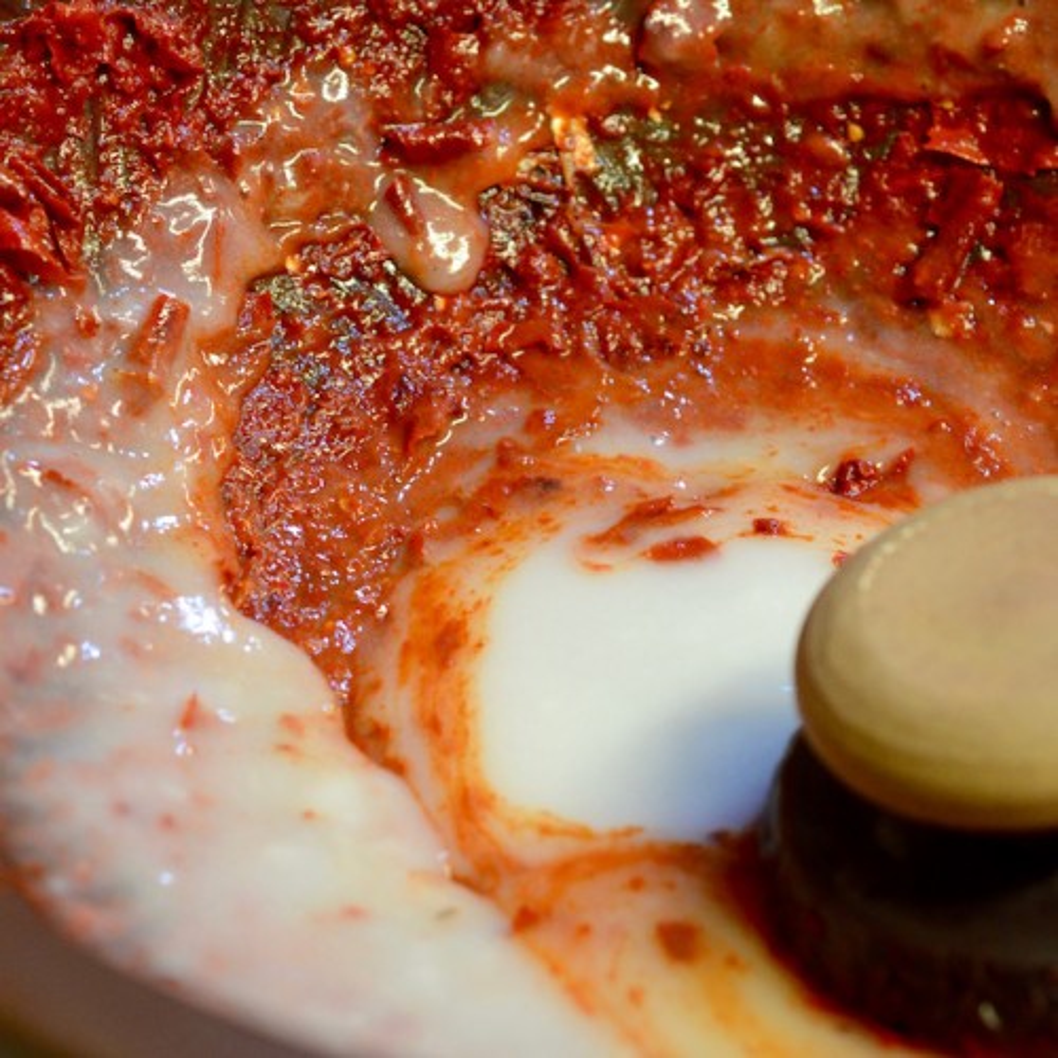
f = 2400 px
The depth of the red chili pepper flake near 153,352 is 10.8 inches.
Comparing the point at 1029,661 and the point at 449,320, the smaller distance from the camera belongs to the point at 1029,661.
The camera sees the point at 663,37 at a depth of 11.7 inches.
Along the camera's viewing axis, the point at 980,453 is 11.4 inches out.
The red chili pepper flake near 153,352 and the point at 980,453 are 3.9 inches apart.
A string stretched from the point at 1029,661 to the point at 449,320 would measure 4.2 inches.
